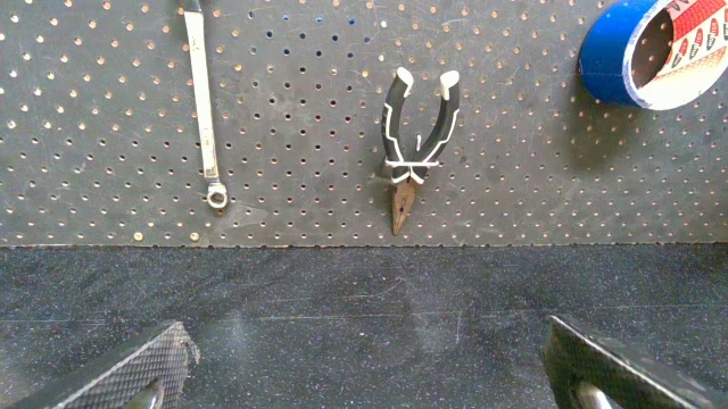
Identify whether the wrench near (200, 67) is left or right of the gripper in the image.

Hmm, left.

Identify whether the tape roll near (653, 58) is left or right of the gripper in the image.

Hmm, right.

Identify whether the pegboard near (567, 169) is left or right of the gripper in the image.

Hmm, right.

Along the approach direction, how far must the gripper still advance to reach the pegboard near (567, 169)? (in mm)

Approx. 291 millimetres.

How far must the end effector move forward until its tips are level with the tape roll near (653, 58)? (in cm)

29.2 centimetres along the approach axis.

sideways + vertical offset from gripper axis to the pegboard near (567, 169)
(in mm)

You'd move 195 millimetres right and 59 millimetres down.

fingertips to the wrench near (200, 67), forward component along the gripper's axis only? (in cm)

22.5 centimetres ahead.

